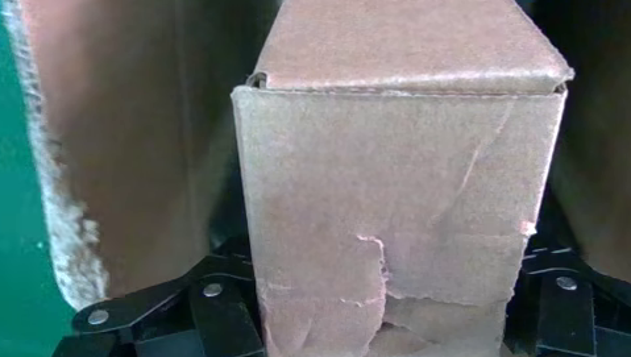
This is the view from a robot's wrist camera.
Is the surface at 157,323 in excess of 200 mm from the lens? Return JSON. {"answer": false}
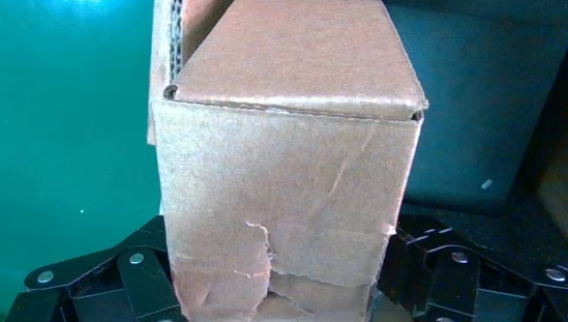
Is the surface at 549,176 in excess of 200 mm from the lens? Return JSON. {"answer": true}
